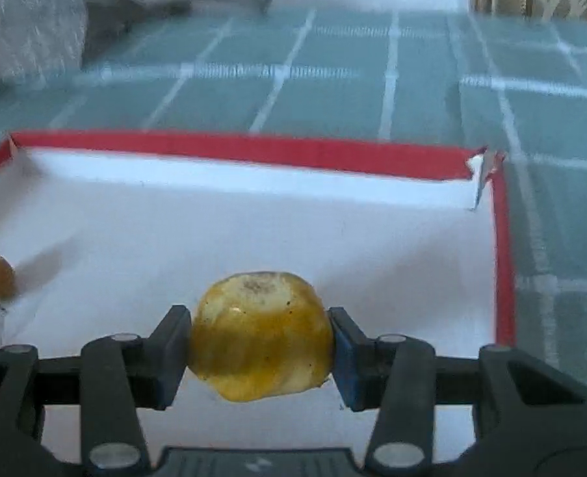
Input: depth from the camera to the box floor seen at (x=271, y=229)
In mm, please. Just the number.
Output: 248
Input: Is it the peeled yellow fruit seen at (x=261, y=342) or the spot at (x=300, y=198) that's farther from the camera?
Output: spot at (x=300, y=198)
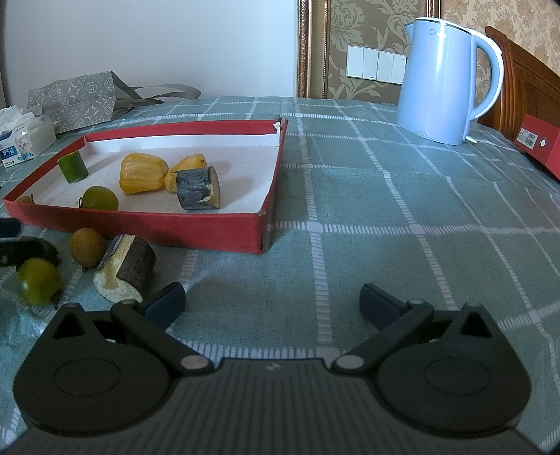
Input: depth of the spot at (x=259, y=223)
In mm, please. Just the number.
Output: 166
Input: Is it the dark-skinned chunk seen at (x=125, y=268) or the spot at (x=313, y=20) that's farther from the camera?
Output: spot at (x=313, y=20)
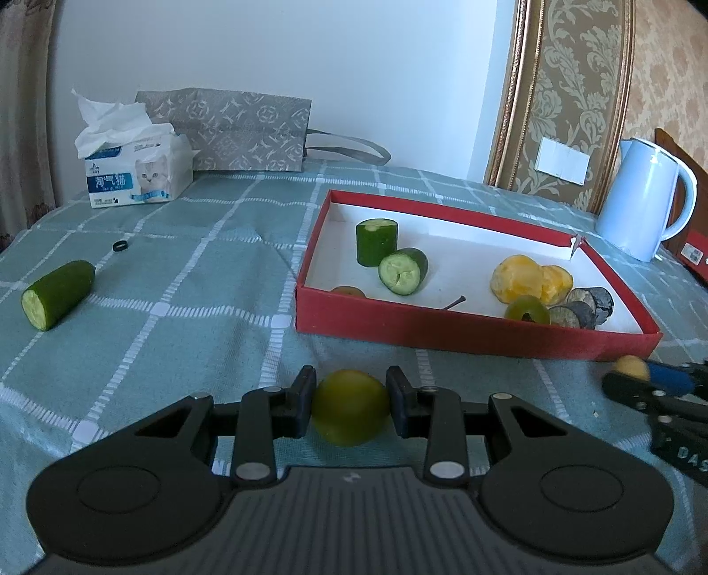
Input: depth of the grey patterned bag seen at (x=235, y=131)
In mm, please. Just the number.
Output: 429
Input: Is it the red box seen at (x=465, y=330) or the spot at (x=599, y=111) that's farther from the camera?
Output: spot at (x=599, y=111)
